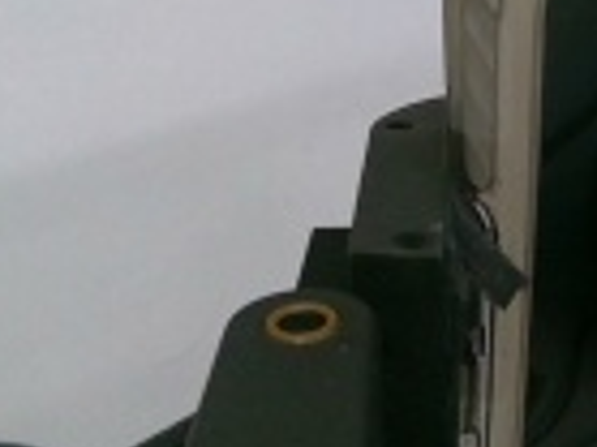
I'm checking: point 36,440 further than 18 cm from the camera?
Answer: Yes.
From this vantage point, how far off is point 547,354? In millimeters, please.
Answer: Approximately 82 mm.
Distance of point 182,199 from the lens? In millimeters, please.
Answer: Approximately 286 mm.
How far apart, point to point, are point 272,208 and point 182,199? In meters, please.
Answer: Approximately 0.027 m.
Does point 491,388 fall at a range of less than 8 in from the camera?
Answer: Yes.
